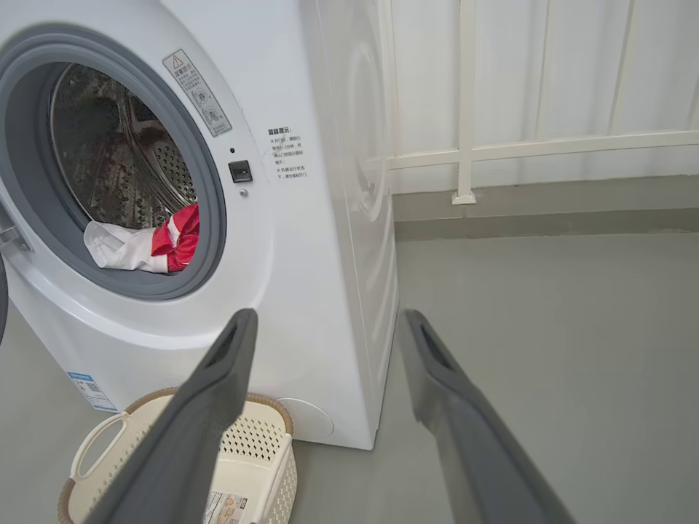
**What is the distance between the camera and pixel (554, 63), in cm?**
around 105.1 centimetres

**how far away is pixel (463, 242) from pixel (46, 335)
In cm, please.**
around 104.2 centimetres

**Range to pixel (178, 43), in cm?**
around 30.9 centimetres

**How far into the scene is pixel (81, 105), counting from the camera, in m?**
around 0.603 metres

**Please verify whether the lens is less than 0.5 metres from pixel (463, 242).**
no

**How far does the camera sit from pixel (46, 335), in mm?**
around 548 millimetres

